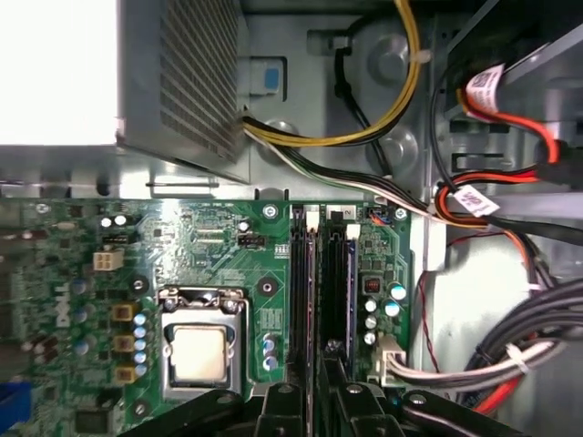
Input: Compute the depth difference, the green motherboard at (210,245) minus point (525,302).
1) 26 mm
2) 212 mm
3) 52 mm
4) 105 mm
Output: 3) 52 mm
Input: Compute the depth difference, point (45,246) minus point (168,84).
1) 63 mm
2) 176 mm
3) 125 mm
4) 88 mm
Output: 3) 125 mm
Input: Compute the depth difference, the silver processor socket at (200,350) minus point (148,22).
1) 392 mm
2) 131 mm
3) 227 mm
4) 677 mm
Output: 2) 131 mm
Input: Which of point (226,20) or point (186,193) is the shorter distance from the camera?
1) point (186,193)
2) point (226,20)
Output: 2) point (226,20)
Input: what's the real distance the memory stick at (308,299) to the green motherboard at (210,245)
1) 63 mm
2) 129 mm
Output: 1) 63 mm
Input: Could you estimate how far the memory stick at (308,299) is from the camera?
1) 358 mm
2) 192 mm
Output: 2) 192 mm
